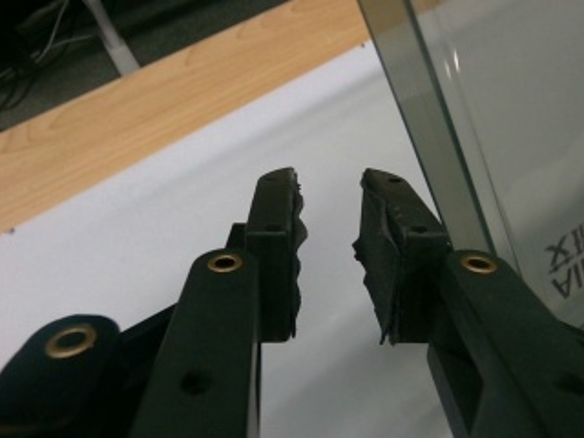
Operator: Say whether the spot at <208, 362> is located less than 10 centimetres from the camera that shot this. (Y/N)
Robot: Y
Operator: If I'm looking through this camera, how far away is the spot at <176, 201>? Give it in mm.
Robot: approx. 178 millimetres
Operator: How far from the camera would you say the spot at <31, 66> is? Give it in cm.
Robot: approx. 132 centimetres
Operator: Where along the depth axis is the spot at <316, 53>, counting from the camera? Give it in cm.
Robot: approx. 26 centimetres
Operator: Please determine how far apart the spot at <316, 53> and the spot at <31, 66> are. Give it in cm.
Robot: approx. 143 centimetres
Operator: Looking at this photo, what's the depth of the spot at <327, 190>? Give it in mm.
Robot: approx. 173 millimetres
